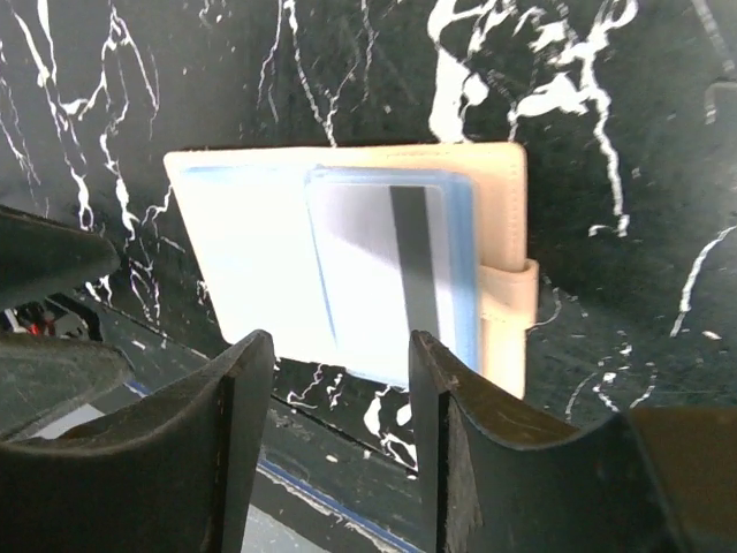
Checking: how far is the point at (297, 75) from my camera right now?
Somewhere near 18.1 centimetres.
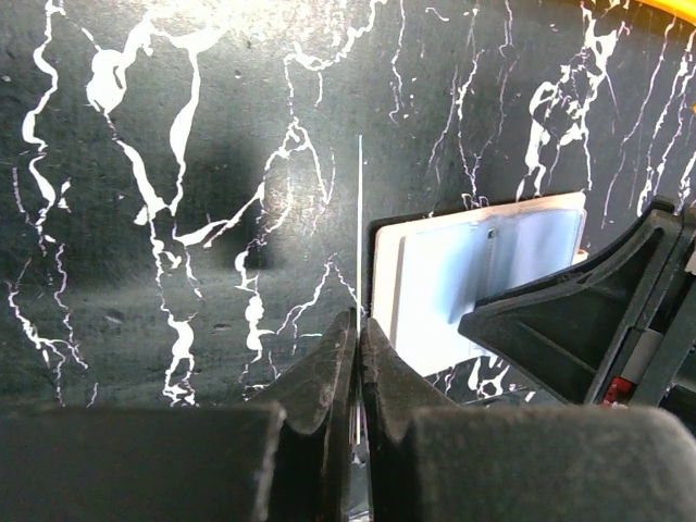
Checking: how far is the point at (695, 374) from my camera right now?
Somewhere near 19.5 centimetres.
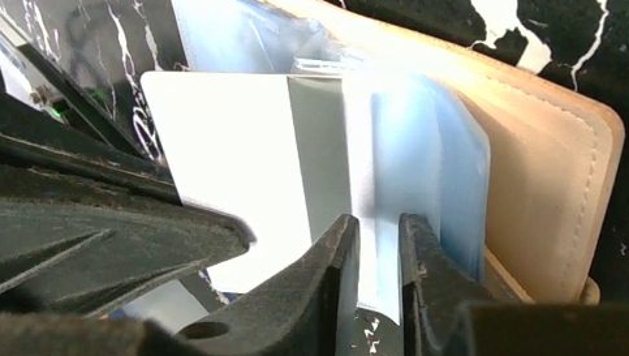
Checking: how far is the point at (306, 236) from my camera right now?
Somewhere near 16.7 centimetres.
